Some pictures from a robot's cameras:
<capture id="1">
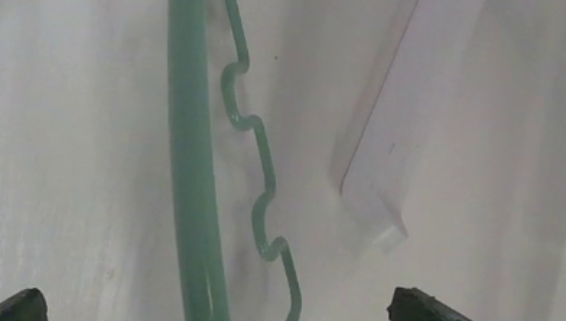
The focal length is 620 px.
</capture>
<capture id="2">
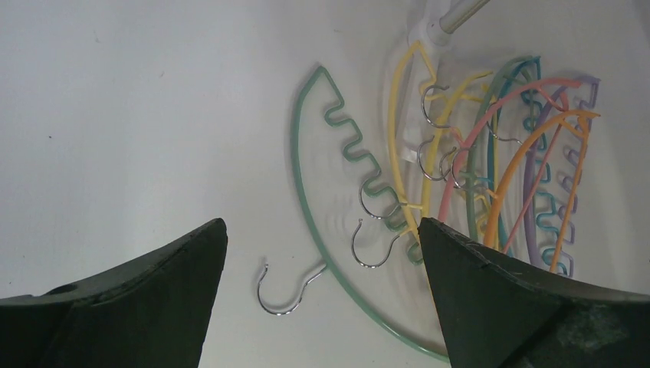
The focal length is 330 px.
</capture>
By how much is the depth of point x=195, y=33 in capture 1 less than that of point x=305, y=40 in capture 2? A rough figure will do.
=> 19 cm.
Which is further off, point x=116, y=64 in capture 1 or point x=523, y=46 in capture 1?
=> Point x=523, y=46 in capture 1.
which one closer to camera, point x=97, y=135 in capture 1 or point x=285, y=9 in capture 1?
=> Point x=97, y=135 in capture 1.
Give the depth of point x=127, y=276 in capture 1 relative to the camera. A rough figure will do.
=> 21 cm.
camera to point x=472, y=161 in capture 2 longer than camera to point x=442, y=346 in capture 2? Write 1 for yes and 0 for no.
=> 1
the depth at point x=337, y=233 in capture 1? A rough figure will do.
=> 31 cm.
